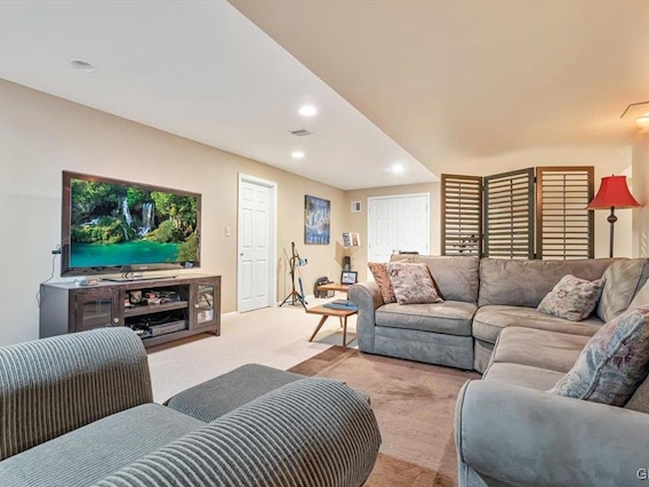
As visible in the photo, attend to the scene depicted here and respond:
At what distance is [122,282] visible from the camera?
2933 millimetres

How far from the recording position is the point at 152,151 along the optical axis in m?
3.66

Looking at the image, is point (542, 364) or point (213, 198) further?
point (213, 198)

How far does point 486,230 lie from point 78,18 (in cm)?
418

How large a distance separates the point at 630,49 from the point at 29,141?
14.0 feet

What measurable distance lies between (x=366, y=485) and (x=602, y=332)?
1056 mm

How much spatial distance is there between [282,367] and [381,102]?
7.76ft

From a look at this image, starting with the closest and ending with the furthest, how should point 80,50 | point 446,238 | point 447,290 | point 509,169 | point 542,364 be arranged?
point 542,364 < point 80,50 < point 447,290 < point 446,238 < point 509,169

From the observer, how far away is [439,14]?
1.82 m

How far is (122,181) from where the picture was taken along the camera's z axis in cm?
329

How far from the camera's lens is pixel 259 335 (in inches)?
149

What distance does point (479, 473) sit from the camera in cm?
102

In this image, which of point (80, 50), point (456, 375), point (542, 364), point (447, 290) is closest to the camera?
point (542, 364)

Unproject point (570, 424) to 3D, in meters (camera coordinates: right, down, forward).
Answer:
(0.61, 0.45, 0.88)

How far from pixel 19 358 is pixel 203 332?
280 cm

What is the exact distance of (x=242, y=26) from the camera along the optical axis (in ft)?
6.46

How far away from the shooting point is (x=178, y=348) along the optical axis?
10.8 feet

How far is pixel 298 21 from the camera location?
184 cm

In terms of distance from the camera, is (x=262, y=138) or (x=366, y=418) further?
(x=262, y=138)

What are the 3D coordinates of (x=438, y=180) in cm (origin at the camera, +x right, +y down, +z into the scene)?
(213, -119, 663)

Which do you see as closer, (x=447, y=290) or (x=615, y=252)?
(x=447, y=290)

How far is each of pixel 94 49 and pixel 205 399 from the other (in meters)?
2.29

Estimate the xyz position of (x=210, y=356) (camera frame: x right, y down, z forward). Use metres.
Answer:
(-1.02, 1.01, 3.07)
